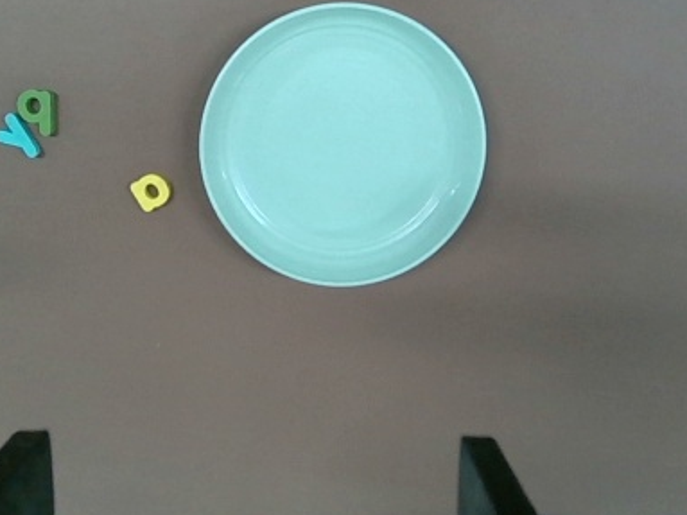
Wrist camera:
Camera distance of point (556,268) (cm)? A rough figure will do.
Somewhere near 54 centimeters.
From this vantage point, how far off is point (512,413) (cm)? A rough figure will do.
It's 57 centimeters away.
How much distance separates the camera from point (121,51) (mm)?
The depth is 474 millimeters.
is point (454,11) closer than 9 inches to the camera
no
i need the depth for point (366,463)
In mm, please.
Somewhere near 585 millimeters.
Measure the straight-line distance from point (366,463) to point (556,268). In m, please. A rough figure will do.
My estimate is 0.22 meters.
